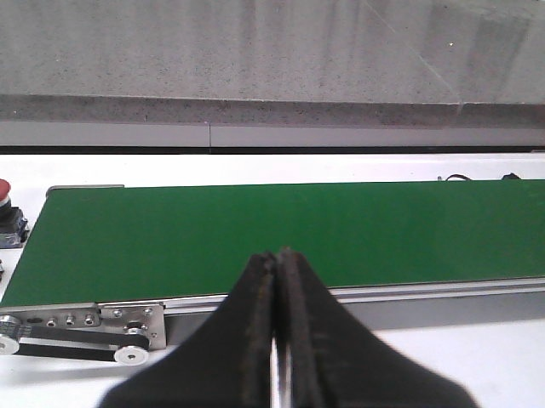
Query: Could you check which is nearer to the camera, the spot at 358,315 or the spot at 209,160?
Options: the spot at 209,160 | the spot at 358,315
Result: the spot at 358,315
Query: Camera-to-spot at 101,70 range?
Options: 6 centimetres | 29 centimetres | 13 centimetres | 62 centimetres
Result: 62 centimetres
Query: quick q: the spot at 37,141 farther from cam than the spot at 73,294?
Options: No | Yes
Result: Yes
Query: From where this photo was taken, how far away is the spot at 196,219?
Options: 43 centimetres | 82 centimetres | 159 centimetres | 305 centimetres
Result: 43 centimetres
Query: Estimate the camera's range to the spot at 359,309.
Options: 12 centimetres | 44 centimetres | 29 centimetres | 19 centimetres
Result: 44 centimetres
